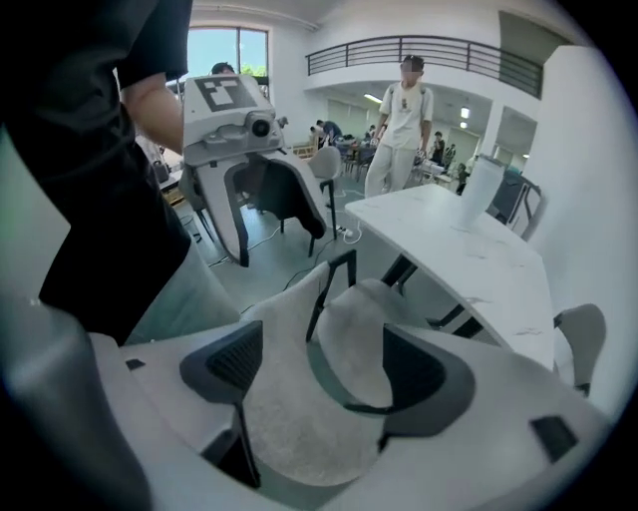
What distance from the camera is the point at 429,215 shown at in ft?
1.42

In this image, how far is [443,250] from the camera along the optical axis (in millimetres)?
313

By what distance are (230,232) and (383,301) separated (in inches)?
24.25

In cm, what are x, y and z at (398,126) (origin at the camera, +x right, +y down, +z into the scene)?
(73.9, -119.9, 109.1)

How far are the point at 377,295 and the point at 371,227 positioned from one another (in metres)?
0.34

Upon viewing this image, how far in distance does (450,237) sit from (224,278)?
1.50 meters

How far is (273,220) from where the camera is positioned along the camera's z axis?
1803 mm

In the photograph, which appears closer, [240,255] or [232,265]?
[240,255]

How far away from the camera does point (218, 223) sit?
3.63 inches

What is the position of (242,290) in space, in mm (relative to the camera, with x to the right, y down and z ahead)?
(-630, 315, 1119)

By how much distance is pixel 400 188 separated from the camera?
1473 millimetres

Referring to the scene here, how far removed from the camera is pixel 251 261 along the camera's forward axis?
52.41 inches

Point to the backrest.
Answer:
(289, 308)

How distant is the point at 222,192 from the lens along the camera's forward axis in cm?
9.6

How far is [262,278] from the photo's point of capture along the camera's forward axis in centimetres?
120.6

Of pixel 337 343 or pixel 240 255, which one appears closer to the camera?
pixel 240 255

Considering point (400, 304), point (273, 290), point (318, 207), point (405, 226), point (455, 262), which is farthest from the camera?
point (273, 290)

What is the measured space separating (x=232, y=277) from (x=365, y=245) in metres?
1.30
